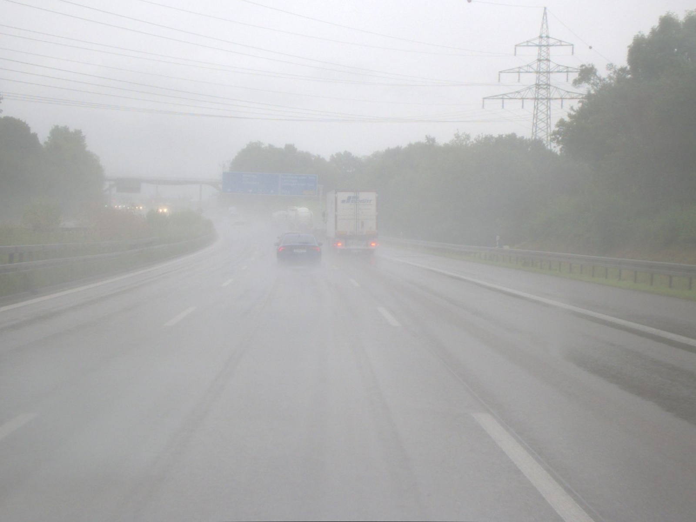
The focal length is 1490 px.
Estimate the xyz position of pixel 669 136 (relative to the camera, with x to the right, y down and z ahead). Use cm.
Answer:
(1408, -542, 6537)

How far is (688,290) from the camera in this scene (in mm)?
35563

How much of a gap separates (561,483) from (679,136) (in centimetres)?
5860

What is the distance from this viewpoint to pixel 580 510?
8.15 meters

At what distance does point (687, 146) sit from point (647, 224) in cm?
387

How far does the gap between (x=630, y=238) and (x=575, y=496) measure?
57.8m

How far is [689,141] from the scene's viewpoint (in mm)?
64971

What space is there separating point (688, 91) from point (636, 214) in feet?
31.5

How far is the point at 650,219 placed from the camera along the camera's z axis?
64.7 m

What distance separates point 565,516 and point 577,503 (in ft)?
1.44

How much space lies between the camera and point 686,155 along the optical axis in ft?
212

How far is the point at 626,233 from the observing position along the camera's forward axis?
6530cm

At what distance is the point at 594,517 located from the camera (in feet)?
26.0

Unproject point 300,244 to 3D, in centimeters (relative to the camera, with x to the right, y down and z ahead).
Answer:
(-182, -62, 5714)

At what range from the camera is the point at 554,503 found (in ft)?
27.5

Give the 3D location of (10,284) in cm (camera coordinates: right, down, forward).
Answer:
(-755, 52, 3329)

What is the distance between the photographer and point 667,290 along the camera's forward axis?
3730cm
